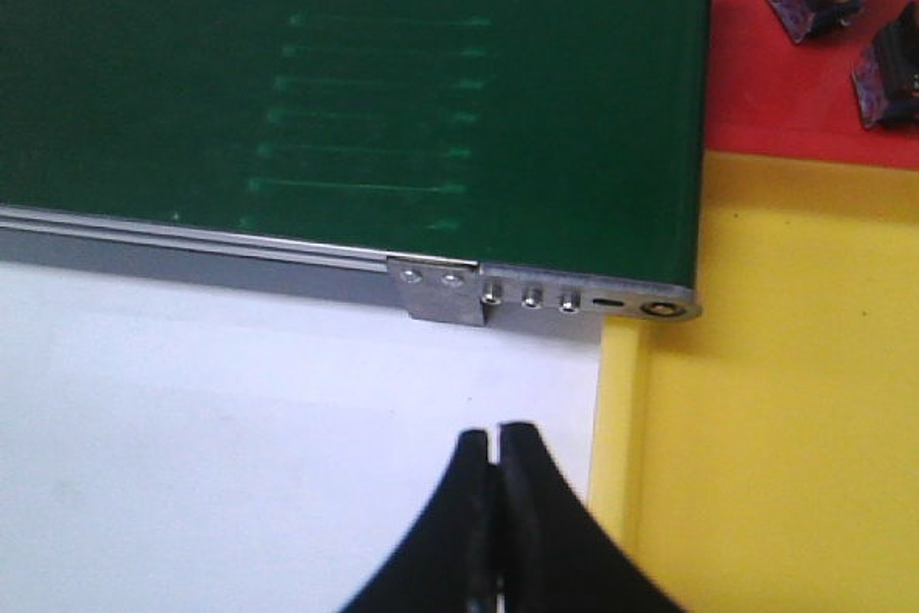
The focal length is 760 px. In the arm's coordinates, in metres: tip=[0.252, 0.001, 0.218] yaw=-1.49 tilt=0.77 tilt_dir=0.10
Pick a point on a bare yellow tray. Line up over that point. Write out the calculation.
Bare yellow tray: pixel (808, 436)
Spot straight below the gripper: (521, 563)
Offset right in the image ≈ 0.117 m
Offset up in the image ≈ 0.046 m
Image right, in the arm's axes = (cos(yaw), sin(yaw)) = (cos(-1.49), sin(-1.49)) = (0.081, -0.997)
Image up, in the arm's axes = (-sin(yaw), cos(yaw)) = (0.997, 0.081)
Move = offset right · image right + offset up · image up = 0.117 · (0.081, -0.997) + 0.046 · (0.997, 0.081) = (0.055, -0.113) m
New position = tip + move = (0.252, 0.001) + (0.055, -0.113) = (0.307, -0.112) m
Distance to move = √(0.055² + (-0.113)²) = 0.126 m
Already lined up (within 0.02 m)? 0.126 ≥ 0.02, so no
